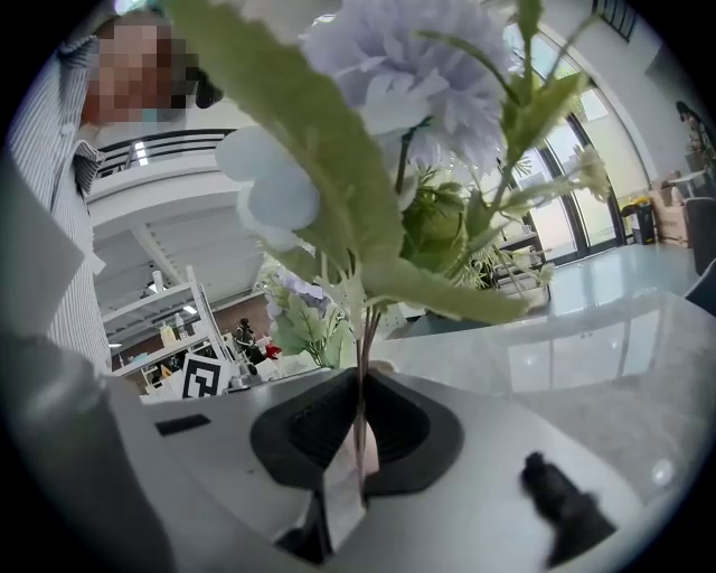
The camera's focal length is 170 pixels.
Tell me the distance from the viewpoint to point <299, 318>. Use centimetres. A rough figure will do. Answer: 22 cm.
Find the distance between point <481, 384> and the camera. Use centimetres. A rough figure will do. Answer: 28 cm.
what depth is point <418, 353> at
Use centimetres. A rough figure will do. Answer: 54 cm.
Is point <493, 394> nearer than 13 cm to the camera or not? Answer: No.
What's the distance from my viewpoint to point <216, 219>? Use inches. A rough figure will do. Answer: 76 in.
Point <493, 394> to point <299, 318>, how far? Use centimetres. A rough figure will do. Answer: 38 cm.
